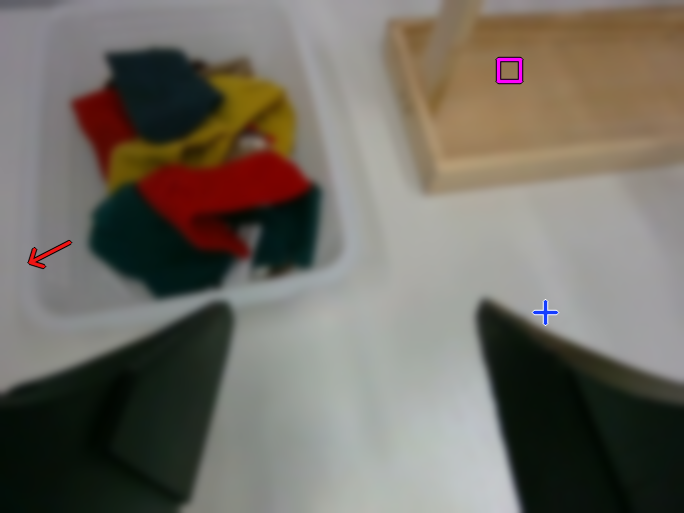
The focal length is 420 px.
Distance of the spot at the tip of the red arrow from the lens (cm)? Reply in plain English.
I'd estimate 31.9 cm.
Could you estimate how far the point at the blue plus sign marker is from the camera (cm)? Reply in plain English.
It's about 45.6 cm away.
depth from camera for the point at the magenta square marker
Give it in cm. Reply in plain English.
Roughly 58.8 cm from the viewpoint.
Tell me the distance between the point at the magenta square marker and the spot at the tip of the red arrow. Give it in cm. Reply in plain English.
Roughly 60.9 cm in a straight line.
